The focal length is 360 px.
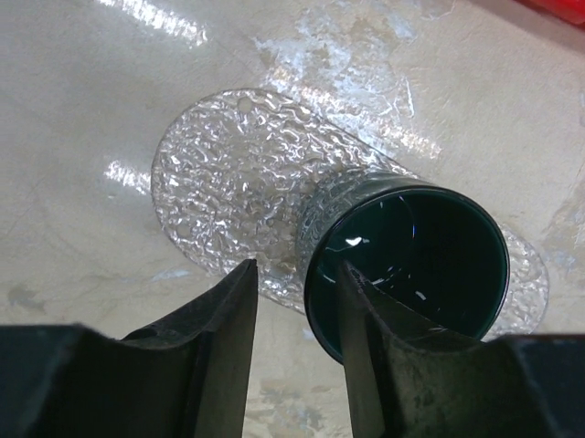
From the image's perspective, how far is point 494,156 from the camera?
0.756 ft

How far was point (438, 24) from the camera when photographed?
20.5 cm

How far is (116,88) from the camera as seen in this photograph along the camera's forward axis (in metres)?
0.197

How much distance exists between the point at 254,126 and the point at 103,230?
11.1 centimetres

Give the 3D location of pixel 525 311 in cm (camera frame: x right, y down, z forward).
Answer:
(16.7, 6.5, 26.4)

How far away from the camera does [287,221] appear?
0.226 meters

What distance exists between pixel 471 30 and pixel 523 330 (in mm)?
214

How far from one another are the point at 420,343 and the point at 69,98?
21.8cm

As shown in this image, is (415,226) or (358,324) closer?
(358,324)

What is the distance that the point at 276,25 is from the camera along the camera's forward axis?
0.197 meters

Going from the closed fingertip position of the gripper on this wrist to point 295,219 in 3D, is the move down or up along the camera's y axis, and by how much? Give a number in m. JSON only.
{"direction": "up", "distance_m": 0.021}

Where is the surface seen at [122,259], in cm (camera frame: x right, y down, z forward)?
(-11.1, 2.2, 22.3)

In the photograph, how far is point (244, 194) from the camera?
21.9 cm

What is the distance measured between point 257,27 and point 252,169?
0.078 meters

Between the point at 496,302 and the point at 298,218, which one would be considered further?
the point at 298,218

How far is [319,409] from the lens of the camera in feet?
0.891

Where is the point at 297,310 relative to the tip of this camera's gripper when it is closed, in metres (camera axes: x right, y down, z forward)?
(0.000, 0.041, 0.096)

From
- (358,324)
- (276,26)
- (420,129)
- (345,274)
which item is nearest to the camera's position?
(358,324)

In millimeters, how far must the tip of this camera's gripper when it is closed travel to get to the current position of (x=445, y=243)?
78

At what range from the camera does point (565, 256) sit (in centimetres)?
25.7

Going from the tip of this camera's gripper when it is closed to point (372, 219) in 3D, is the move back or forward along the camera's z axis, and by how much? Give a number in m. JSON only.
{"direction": "forward", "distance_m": 0.061}

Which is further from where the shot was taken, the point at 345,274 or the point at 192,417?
the point at 345,274

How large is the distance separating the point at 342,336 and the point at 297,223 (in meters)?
0.111

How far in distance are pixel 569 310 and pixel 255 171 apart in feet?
0.844

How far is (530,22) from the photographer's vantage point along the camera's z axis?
21.0 cm

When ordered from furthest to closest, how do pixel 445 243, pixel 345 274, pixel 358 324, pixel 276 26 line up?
pixel 276 26 → pixel 445 243 → pixel 345 274 → pixel 358 324

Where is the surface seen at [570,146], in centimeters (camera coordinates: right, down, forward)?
(17.9, -5.2, 23.4)
